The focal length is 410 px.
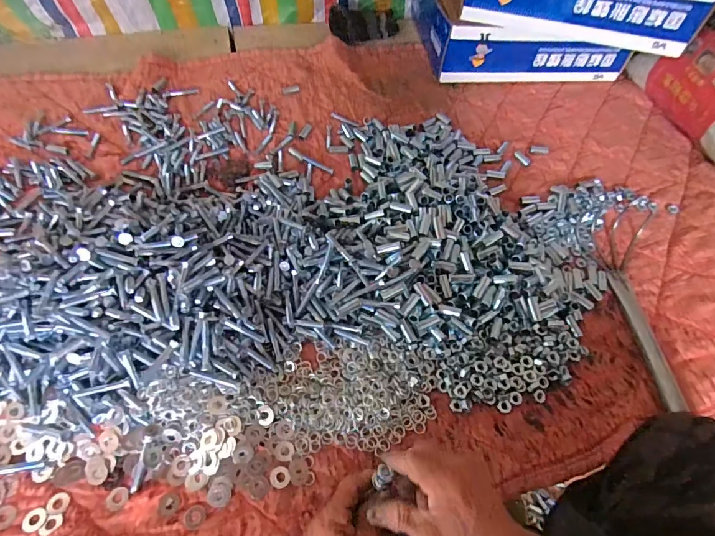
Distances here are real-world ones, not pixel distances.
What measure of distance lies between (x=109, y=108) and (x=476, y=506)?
2.654ft

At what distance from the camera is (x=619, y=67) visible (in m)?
0.803

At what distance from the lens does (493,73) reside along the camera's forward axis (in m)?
0.803

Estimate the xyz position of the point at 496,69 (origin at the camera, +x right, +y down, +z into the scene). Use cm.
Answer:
(27.1, -38.3, 79.7)

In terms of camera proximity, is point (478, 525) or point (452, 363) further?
point (452, 363)

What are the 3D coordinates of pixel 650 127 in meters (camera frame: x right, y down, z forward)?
(0.567, -0.271, 0.785)

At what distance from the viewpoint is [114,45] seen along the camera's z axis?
86.0 cm

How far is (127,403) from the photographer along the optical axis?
464 millimetres

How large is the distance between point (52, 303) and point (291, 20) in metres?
0.752

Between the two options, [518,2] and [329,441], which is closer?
[329,441]

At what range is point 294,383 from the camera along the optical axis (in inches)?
19.88

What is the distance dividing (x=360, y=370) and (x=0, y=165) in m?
0.637

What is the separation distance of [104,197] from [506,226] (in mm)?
586

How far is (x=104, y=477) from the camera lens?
1.459 feet

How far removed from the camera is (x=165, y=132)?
2.325 ft

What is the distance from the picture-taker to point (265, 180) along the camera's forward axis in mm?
655

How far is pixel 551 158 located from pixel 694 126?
10.08 inches

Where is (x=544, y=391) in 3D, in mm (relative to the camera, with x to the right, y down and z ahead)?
(238, 158, 518)

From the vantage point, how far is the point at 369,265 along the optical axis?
55.0cm

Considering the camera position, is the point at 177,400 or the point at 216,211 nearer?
the point at 177,400

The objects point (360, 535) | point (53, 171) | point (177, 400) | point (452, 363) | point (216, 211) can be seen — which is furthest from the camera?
point (53, 171)

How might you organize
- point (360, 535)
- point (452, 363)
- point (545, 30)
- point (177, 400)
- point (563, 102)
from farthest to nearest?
1. point (563, 102)
2. point (545, 30)
3. point (452, 363)
4. point (177, 400)
5. point (360, 535)

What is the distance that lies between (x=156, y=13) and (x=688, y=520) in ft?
3.715
